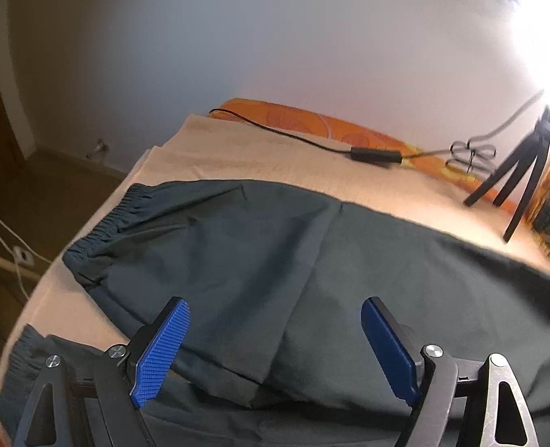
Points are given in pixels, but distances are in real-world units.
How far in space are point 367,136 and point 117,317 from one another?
1.256 feet

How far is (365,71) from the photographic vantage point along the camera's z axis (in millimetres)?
323

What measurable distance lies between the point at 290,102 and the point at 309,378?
1.330 ft

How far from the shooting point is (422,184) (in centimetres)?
28.4

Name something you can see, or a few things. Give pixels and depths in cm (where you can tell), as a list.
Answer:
- dark pants (320, 270): 17.2 cm
- orange patterned cover (320, 123): 35.6 cm
- black cable (280, 132)

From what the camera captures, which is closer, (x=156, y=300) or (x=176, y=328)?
(x=176, y=328)

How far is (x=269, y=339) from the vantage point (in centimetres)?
13.4

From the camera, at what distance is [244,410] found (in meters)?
0.115

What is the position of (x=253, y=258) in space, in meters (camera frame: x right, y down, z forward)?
(-0.015, 0.025, 0.176)

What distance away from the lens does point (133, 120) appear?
1.704 ft

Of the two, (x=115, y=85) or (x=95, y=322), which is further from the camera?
(x=115, y=85)

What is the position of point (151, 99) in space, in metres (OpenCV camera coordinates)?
(-0.276, -0.281, 0.465)

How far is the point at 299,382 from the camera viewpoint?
0.391 ft

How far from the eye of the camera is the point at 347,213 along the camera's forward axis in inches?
8.59

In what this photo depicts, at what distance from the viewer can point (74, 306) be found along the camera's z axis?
0.145m

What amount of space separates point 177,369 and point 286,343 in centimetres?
6.8

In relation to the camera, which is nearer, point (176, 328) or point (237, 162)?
point (176, 328)

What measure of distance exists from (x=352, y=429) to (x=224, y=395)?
0.081 metres
